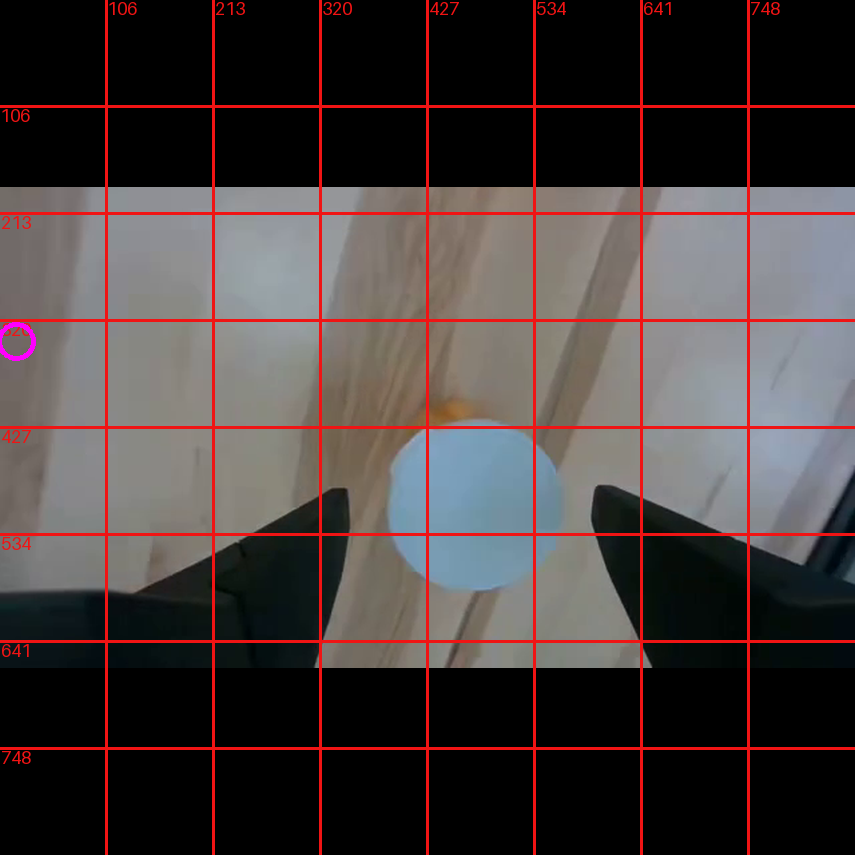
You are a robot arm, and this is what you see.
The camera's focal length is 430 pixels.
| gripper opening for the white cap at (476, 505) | 2.0 inches |
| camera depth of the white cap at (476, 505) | 4.5 inches |
